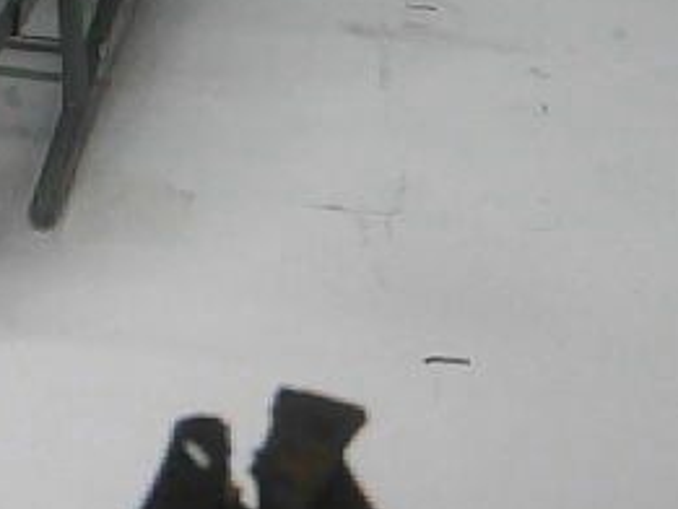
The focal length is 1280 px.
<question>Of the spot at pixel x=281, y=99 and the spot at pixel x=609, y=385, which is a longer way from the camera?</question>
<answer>That's the spot at pixel x=281, y=99.</answer>
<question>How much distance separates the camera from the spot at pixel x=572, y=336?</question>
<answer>Roughly 44.3 cm.</answer>
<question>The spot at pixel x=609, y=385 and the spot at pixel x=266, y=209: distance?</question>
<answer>About 13.9 cm, straight-line.</answer>
